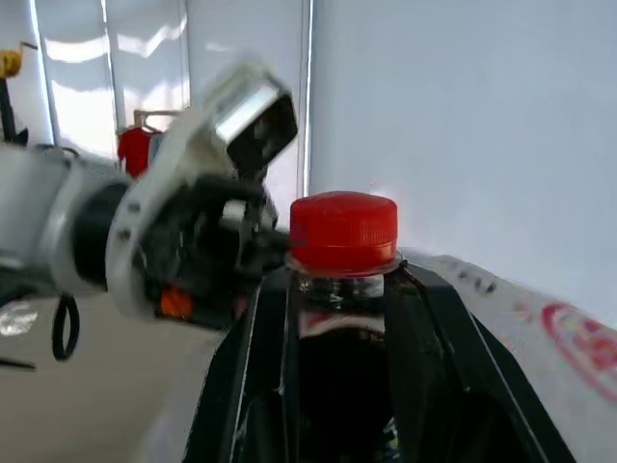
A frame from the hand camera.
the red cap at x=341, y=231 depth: 8 centimetres.
